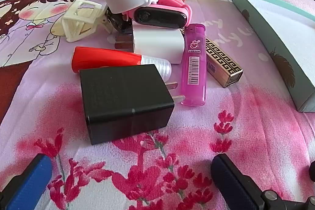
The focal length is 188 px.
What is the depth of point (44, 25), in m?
0.21
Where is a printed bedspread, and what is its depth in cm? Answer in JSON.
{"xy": [132, 166], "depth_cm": 10.3}
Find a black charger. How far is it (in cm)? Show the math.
Location: (126, 99)
Endpoints: (83, 108), (168, 90)
Apparent span = √((168 - 83)² + (108 - 90)²) = 87 px
True span ≈ 5.0 cm
Distance = focal length × true span / apparent span = 188 × 5.0 / 87 = 10.8 cm
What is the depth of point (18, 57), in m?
0.17
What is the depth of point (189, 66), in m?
0.14
